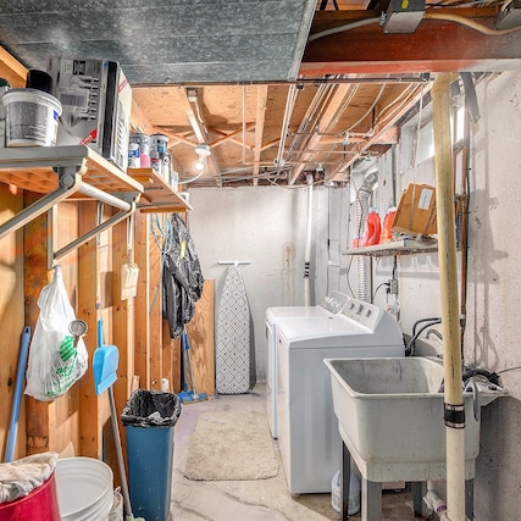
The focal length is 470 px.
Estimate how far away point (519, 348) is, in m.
2.008
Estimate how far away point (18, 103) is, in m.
1.378
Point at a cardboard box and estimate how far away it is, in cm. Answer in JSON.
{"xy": [117, 117], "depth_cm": 164.4}
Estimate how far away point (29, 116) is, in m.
1.385
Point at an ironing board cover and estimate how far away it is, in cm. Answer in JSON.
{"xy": [232, 337], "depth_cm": 447.8}
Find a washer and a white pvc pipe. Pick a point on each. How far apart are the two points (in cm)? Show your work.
Washer: at (315, 387), depth ~ 272.6 cm
White pvc pipe: at (308, 244), depth ~ 470.9 cm
Offset across the image ~ 91.6 cm
Depth offset = 470.9 - 272.6 = 198.3 cm
Straight-line distance = sqrt(offset across the image**2 + depth offset**2) = sqrt(91.6**2 + 198.3**2) = 218.4 cm
